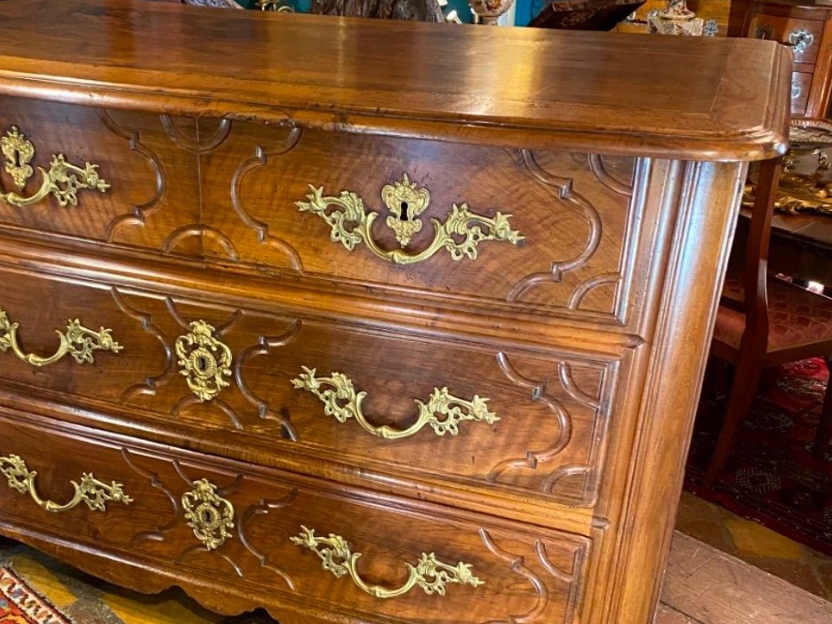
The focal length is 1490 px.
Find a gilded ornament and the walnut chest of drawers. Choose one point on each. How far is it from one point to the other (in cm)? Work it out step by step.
Gilded ornament: at (406, 222), depth ≈ 178.6 cm
Walnut chest of drawers: at (313, 314), depth ≈ 185.4 cm
Offset in the image plane ≈ 15.8 cm
Depth offset = 185.4 - 178.6 = 6.8 cm
Total distance = √(offset in the image plane² + depth offset²) = √(15.8² + 6.8²) = 17.2 cm
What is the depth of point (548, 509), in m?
1.859
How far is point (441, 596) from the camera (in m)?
1.936
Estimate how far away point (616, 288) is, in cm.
175.5
